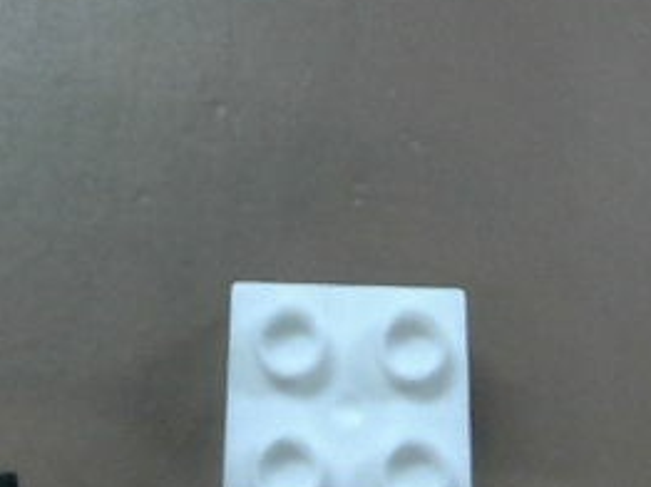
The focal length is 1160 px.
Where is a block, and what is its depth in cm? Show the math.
Position in the image: (344, 373)
Opposite edges: (227, 409), (468, 416)
Apparent span = sqrt((468 - 227)^2 + (416 - 409)^2) = 241 px
Physical span: about 3.1 cm
Distance from the camera = focal length * physical span / apparent span = 1160 * 3.1 / 241 = 14.9 cm
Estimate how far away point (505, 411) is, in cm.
17.1
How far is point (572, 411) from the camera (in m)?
0.171
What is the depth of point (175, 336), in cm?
17.3
